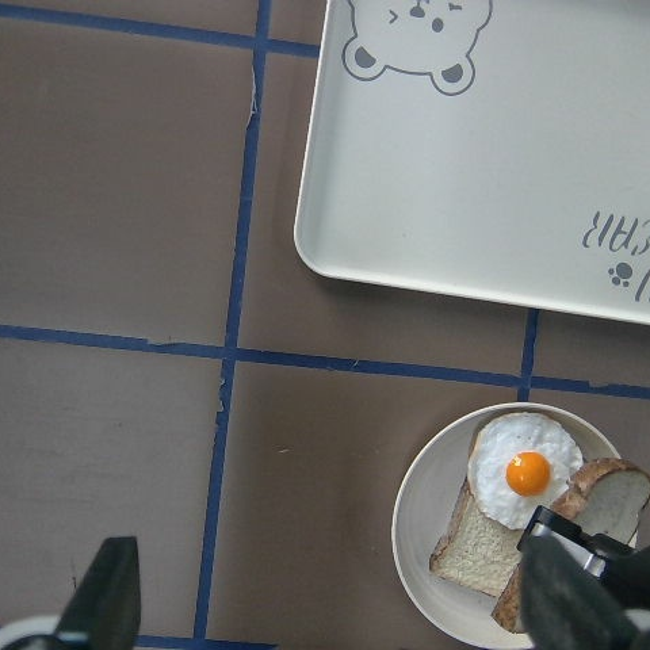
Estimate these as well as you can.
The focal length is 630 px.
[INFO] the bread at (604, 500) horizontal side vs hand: right
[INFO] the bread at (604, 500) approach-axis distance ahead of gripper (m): 0.258
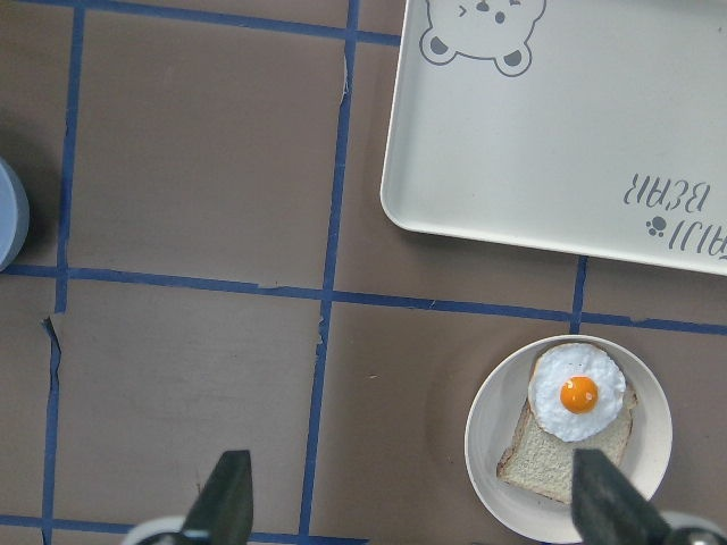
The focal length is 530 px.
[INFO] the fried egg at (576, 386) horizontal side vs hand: right
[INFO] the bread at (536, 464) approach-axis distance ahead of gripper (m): 0.321
